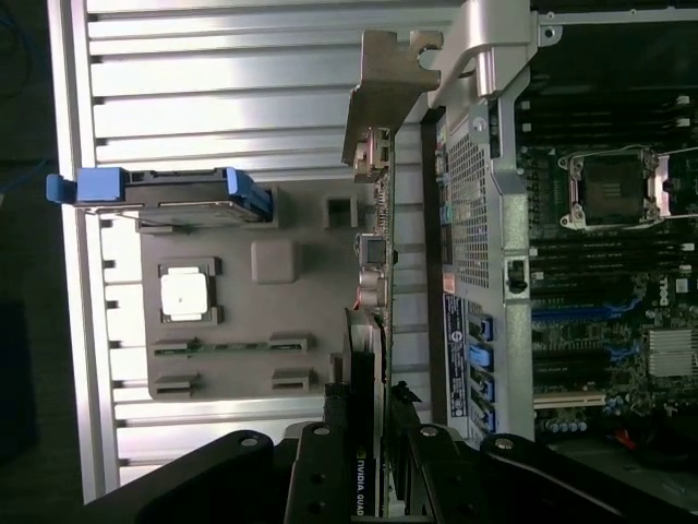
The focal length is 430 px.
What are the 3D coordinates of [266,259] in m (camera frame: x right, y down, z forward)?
(-0.052, -0.005, 0.277)

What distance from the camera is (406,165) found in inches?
16.65

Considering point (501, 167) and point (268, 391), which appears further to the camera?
point (268, 391)

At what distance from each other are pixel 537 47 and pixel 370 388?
23.4cm

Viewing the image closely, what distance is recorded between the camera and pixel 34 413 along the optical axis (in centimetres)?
127.7

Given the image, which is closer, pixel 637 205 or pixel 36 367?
pixel 637 205

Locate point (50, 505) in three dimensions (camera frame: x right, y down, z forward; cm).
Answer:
(-90.0, 72.3, 128.6)

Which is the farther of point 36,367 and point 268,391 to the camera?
point 36,367

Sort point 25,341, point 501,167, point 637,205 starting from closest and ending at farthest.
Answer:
point 501,167 → point 637,205 → point 25,341

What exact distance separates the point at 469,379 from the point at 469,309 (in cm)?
9.6

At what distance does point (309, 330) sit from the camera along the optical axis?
16.58 inches

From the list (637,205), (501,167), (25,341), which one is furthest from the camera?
(25,341)

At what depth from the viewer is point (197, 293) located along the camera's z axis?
399 millimetres

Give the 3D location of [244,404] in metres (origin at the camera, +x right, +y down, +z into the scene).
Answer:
(-0.103, 0.137, 0.427)

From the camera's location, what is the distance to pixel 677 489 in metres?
0.327

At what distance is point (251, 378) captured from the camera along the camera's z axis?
1.371 ft

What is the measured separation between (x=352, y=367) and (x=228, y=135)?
1.134ft

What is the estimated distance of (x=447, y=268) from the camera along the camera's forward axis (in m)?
0.390

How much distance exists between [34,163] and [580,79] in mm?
1464

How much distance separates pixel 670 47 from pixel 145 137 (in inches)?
17.59

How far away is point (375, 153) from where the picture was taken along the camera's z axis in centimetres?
14.3

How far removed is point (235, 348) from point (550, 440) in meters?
0.313

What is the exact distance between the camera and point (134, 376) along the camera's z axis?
0.428m
